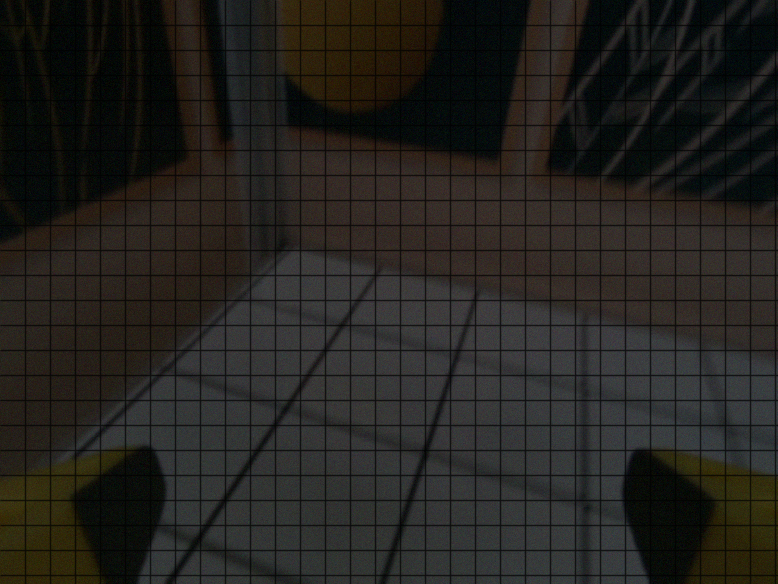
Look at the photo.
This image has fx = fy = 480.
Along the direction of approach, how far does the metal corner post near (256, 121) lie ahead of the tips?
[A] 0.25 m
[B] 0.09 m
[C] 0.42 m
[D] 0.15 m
C
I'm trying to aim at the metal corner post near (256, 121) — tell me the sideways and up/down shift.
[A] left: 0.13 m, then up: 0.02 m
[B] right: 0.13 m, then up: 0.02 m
A
